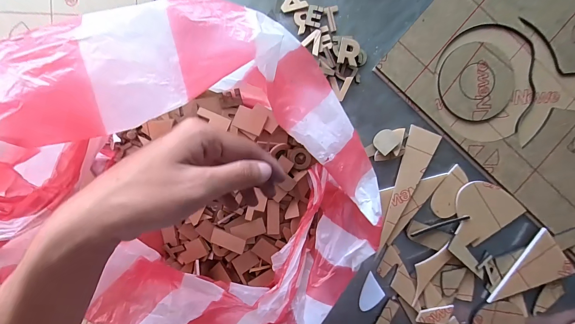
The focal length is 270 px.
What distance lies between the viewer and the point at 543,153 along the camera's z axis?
13.94 inches

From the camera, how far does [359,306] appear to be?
36.5cm

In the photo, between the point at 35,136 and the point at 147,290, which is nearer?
the point at 35,136

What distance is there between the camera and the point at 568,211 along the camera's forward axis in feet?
1.196

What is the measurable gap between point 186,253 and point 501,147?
414 millimetres

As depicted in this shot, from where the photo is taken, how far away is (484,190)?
354 millimetres

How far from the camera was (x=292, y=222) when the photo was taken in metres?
0.332

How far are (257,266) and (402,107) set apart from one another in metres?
0.269

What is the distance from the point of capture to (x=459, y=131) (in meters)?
0.353

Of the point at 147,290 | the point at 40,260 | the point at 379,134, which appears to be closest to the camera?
the point at 40,260

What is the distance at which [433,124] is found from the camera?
349 millimetres

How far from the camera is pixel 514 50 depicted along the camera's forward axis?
13.70 inches

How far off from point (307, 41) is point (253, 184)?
22.1 cm

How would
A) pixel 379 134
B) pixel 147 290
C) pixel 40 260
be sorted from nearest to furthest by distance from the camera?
pixel 40 260, pixel 147 290, pixel 379 134

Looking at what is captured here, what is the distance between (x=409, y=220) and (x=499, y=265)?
144 mm

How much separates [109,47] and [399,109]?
1.029ft

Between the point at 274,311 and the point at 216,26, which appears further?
the point at 274,311

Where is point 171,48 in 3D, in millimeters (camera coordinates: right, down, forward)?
(-72, -70, 170)

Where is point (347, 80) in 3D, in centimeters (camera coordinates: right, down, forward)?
(7.4, -10.0, 33.5)

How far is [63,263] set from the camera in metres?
0.151

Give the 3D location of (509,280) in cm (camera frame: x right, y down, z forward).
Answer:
(29.8, 15.9, 36.8)

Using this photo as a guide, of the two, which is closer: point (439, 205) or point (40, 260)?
point (40, 260)
